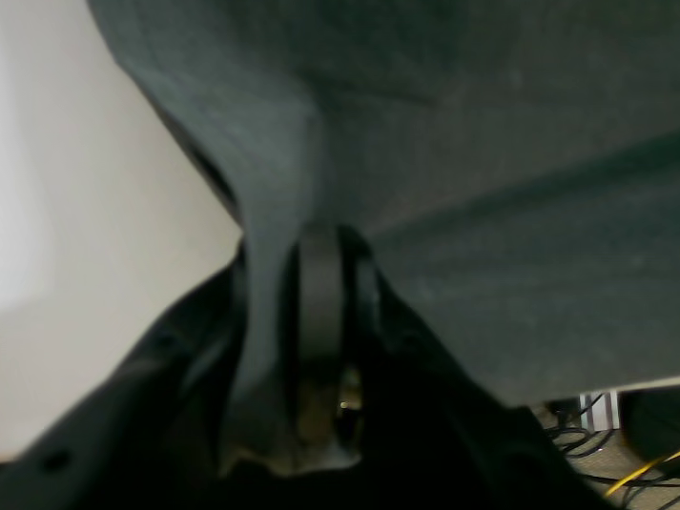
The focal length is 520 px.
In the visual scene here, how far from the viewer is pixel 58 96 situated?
0.128 metres

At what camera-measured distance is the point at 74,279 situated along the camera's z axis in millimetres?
139

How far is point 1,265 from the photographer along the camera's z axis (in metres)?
0.139

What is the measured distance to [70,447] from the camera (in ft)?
0.193
